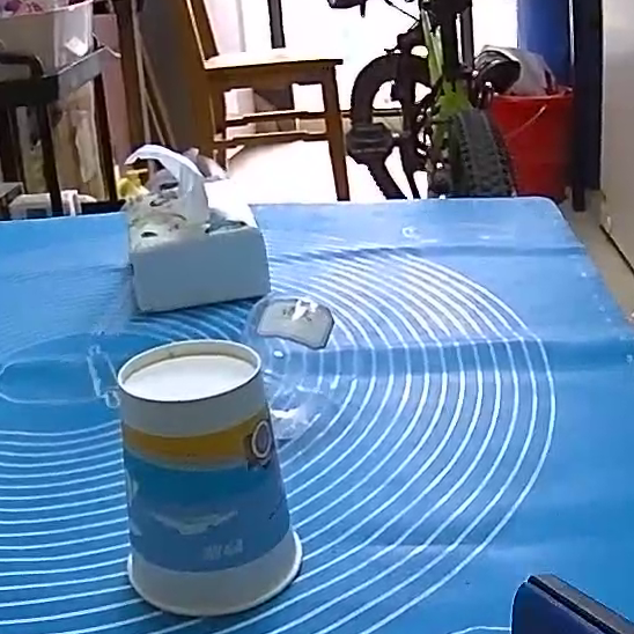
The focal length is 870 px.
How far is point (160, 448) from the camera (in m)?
0.289
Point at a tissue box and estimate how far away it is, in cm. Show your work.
Pixel: (206, 267)
Endpoints: (129, 256), (263, 236)
Size in the image = √((263 - 129)² + (256 - 236)²) = 135 px
True size ≈ 8.8 cm
Depth = focal length · true size / size in the image = 870 · 8.8 / 135 = 56.7 cm
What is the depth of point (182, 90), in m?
2.130
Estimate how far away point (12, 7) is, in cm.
96.1
